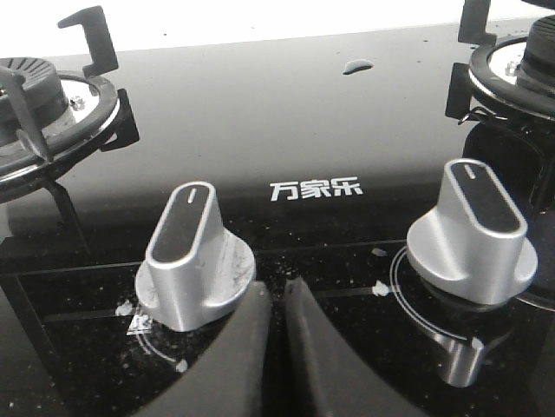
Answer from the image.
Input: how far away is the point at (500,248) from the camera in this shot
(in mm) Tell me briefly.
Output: The point at (500,248) is at a depth of 125 millimeters.
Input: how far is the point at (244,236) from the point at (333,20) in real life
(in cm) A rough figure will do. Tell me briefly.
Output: The point at (333,20) and the point at (244,236) are 40 centimeters apart.
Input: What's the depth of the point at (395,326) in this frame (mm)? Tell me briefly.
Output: The point at (395,326) is at a depth of 147 millimeters.
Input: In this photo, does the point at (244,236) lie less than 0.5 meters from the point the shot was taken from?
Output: yes
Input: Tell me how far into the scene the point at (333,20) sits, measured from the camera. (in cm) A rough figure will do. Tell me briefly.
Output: From the lens, the point at (333,20) is about 52 centimeters away.
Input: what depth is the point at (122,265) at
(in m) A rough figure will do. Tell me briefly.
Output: From the viewpoint of this photo, the point at (122,265) is 0.18 meters away.
